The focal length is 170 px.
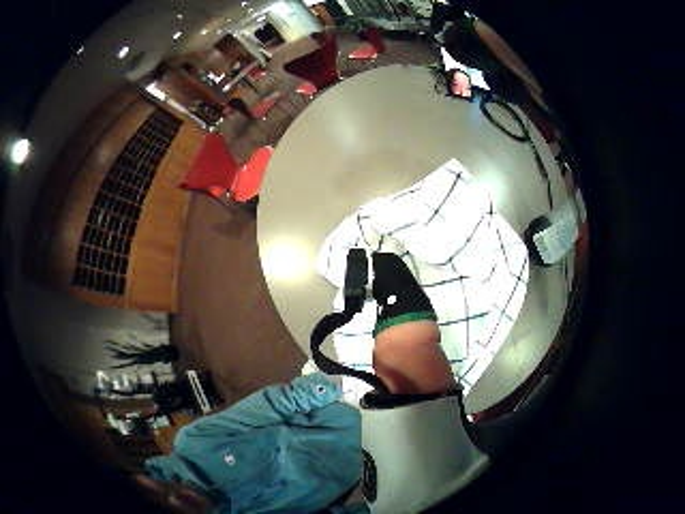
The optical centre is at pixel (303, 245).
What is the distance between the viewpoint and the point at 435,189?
0.21 m

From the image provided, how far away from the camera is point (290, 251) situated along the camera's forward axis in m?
0.34

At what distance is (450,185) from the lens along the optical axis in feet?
0.65

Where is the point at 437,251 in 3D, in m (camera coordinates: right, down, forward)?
(0.189, 0.008, 0.195)

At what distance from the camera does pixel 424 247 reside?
0.674 ft

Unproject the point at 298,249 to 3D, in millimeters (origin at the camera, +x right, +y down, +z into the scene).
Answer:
(-10, 7, 326)

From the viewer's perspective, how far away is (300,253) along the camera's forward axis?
321 mm

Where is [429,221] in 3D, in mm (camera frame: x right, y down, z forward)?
(186, -36, 209)

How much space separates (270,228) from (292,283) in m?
0.14

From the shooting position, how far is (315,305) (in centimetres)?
27.9

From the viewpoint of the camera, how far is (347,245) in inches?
10.47

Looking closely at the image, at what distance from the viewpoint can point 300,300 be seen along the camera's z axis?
0.29 meters

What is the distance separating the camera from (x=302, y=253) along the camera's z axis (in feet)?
1.04
